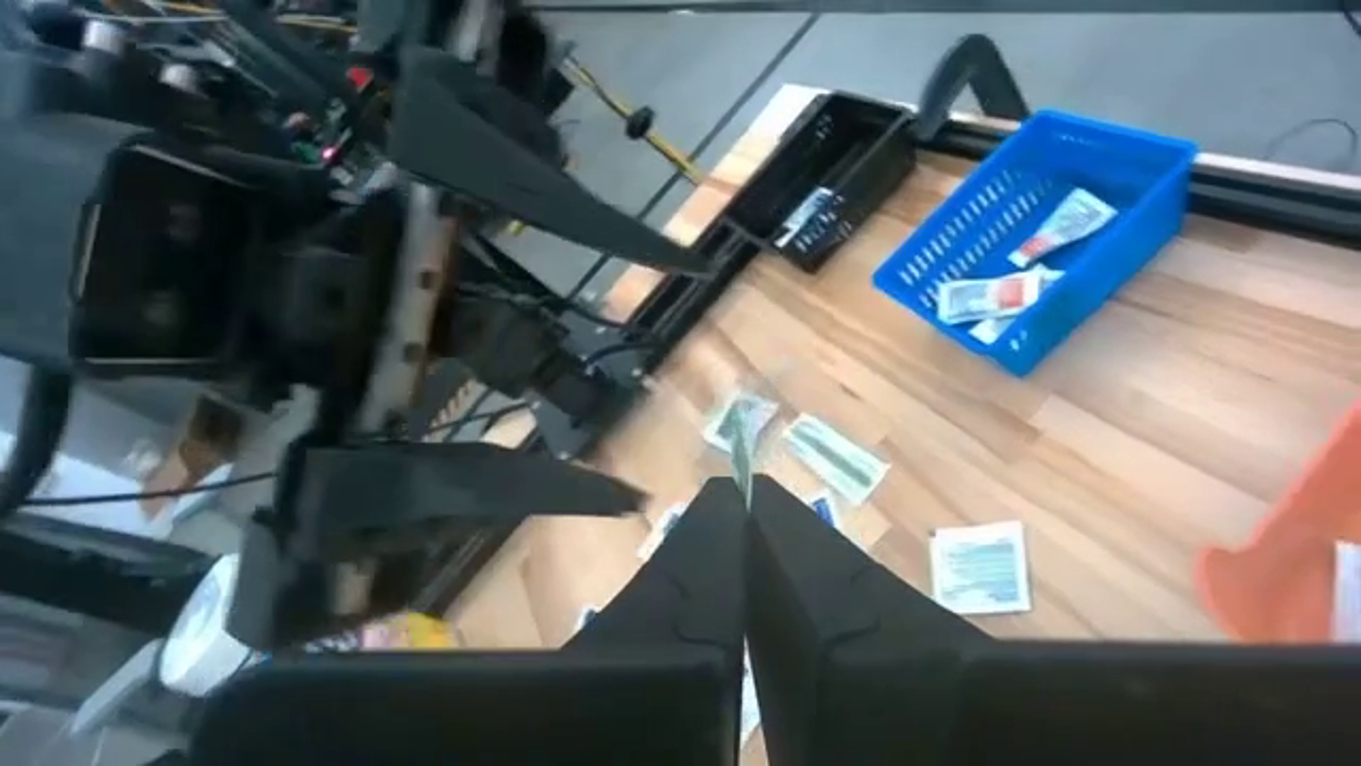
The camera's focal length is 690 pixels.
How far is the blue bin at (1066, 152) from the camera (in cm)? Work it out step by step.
Physical size ≈ 11.8 cm
Edge pixels: (984, 162), (1110, 295)
Size in pixels = √((1110 - 984)² + (295 - 162)²) = 183 px
Distance from the camera = focal length × physical size / size in pixels = 690 × 11.8 / 183 = 44.5 cm
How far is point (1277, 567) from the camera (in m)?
0.268
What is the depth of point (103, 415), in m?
4.984
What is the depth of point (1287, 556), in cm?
27.0
